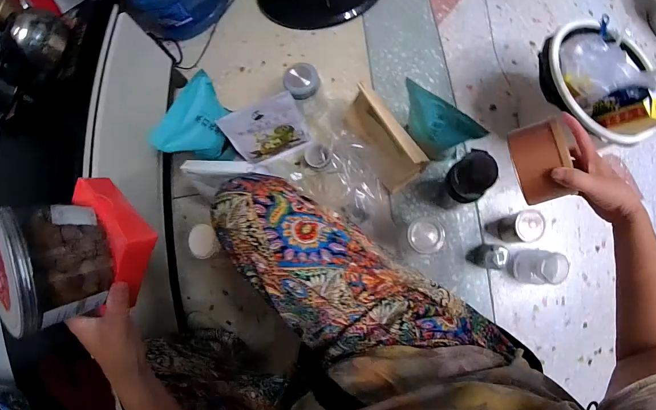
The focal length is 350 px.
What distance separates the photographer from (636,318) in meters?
0.235

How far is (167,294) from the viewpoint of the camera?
687mm

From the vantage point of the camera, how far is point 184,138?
66.2cm

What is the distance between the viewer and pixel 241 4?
91.7 centimetres

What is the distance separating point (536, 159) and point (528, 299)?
507 mm

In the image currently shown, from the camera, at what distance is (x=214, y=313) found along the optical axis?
31.46 inches

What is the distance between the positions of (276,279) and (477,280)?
0.536 m

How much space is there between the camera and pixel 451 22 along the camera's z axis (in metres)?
0.818

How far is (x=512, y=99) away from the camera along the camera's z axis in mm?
764

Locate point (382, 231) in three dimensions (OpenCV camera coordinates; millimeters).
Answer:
(117, 56, 752)

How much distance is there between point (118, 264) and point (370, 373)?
0.859ft

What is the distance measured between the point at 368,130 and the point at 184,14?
0.650 meters

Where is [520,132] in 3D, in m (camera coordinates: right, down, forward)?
(0.227, -0.086, 0.366)

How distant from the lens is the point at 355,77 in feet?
2.713

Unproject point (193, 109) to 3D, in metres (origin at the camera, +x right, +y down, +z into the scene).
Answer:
(-0.267, -0.175, 0.625)

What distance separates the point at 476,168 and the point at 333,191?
1.095 ft

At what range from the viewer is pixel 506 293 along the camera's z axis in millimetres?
718
